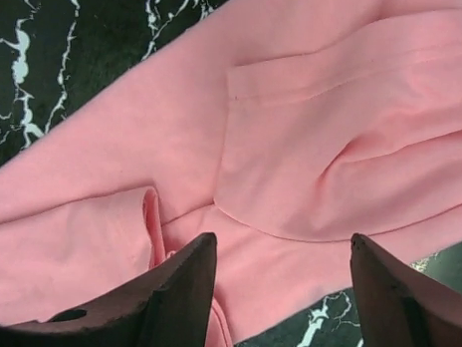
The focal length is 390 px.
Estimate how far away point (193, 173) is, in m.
0.223
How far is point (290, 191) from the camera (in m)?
0.217
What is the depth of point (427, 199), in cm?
22.3
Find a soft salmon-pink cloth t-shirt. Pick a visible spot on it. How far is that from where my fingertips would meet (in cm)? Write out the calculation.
Where the fingertips would meet: at (281, 243), depth ≈ 14.9 cm
Soft salmon-pink cloth t-shirt: at (393, 96), depth ≈ 20.8 cm
Ahead = object depth - fingertip depth = 20.8 - 14.9 = 5.9 cm
Right of the fingertips ≈ 5.9 cm
Down from the fingertips ≈ -7.1 cm
Straight-line distance = √(ahead² + right² + down²) = √(5.9² + 5.9² + (-7.1)²) = 11.0 cm
